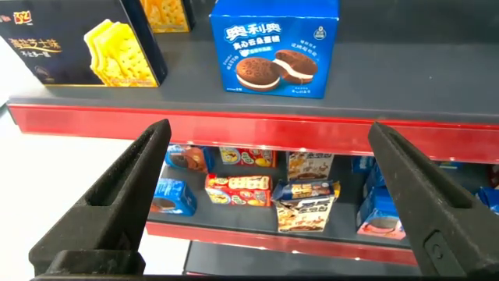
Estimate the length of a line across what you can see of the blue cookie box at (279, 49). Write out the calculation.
True span ≈ 10.8 cm
Edges: (216, 49), (332, 49)
Span in the image = 332 - 216 = 116 px
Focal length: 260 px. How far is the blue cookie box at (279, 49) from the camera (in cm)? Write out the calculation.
Distance = focal length · true span / span in the image = 260 · 10.8 / 116 = 24.2 cm
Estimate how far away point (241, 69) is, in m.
0.262
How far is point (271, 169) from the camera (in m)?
0.666
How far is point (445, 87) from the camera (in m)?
0.267
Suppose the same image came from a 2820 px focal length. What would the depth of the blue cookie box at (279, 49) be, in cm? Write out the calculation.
Distance = focal length · true span / span in the image = 2820 · 10.8 / 116 = 262.6 cm
